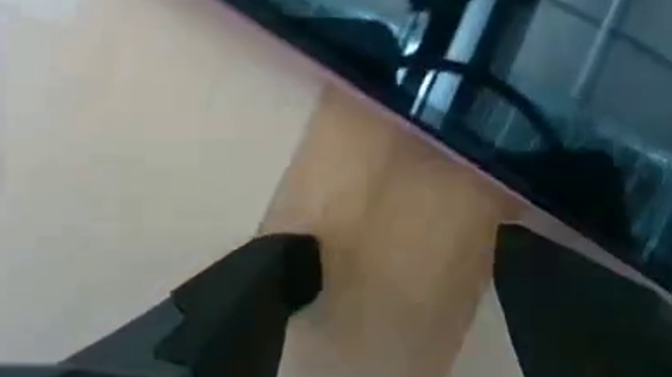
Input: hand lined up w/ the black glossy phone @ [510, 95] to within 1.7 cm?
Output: no
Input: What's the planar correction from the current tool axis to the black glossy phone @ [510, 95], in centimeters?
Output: right by 2.3, up by 2.8
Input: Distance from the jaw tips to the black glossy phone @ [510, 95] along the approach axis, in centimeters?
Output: 1.0
